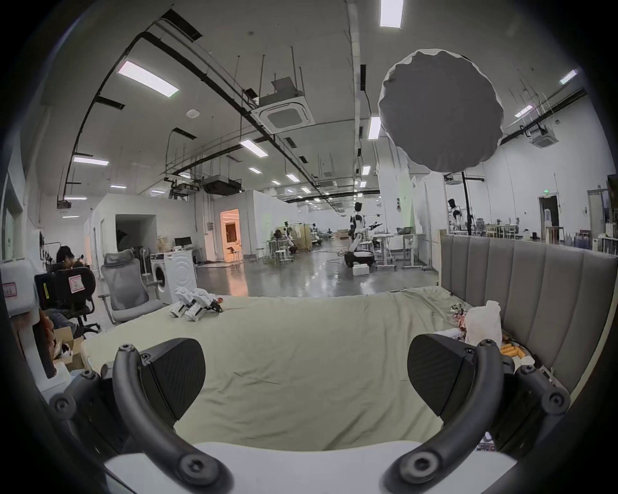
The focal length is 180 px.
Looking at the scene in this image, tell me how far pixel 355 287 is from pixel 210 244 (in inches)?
268.46

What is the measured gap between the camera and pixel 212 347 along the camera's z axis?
2.056ft

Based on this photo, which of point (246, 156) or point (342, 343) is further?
point (246, 156)

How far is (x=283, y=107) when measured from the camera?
105.00 inches

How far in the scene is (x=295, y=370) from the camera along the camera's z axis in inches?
19.92

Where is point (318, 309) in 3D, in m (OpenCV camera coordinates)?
(0.052, 0.352, 0.994)

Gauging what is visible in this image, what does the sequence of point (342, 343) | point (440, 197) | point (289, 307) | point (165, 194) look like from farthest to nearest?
point (165, 194)
point (440, 197)
point (289, 307)
point (342, 343)

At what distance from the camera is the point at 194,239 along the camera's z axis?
7.161 meters

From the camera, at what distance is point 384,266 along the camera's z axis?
3887 mm

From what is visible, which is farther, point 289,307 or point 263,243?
point 263,243

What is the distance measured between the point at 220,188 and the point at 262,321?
739.4 cm

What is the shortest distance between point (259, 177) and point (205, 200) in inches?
107.26

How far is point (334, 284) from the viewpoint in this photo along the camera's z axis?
316.7 centimetres

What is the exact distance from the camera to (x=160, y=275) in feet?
7.387

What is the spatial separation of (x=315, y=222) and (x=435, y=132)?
695.1cm

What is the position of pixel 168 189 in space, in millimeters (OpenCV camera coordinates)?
(-6197, -2542, 6268)

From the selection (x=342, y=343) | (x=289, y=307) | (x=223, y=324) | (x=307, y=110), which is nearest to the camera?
(x=342, y=343)

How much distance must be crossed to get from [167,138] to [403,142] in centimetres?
800.2

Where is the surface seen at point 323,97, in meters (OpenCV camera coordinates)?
(0.425, -4.676, 4.437)

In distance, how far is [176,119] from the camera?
4012 mm

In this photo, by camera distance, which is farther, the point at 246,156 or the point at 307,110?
the point at 246,156

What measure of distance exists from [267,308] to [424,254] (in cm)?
362.4

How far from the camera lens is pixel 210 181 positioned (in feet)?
20.123
